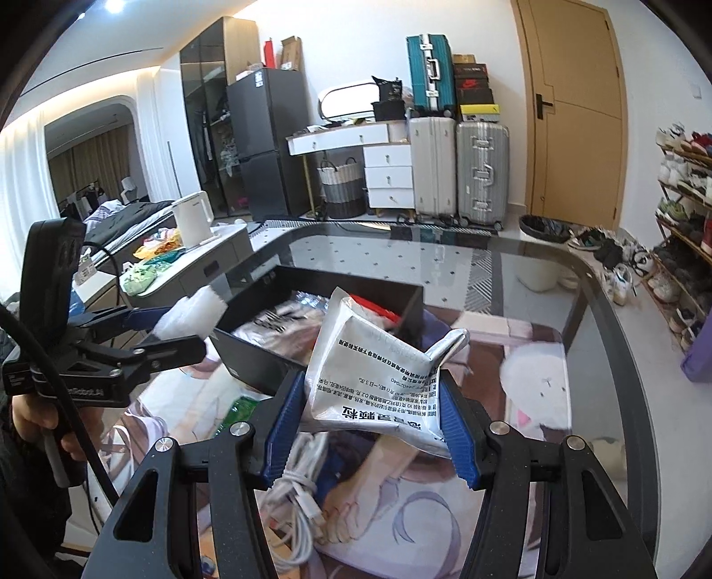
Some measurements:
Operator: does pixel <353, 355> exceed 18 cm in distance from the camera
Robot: No.
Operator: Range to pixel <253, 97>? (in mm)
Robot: Looks like 1584 mm.
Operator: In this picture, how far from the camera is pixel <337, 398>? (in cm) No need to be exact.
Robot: 11 cm, roughly.
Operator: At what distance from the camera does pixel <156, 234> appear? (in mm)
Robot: 1007 mm.
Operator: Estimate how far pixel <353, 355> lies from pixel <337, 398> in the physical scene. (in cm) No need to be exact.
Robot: I'd say 2 cm.
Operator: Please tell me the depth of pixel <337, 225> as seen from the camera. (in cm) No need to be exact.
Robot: Close to 66 cm.
